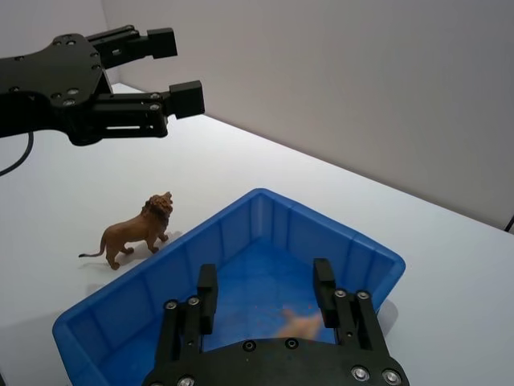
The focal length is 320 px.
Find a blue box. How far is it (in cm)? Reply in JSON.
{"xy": [263, 241], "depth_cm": 39.6}
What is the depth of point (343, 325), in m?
0.133
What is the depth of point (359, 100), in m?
0.480
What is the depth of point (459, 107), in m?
0.397
